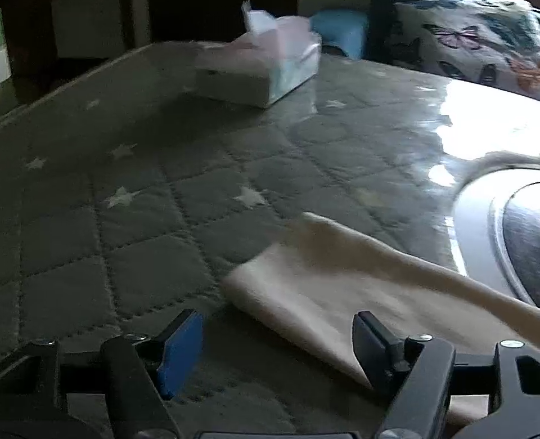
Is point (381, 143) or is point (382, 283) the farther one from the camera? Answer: Point (381, 143).
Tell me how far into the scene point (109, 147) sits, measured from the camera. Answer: 323mm.
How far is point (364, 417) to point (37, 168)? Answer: 298mm.
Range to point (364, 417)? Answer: 152mm.
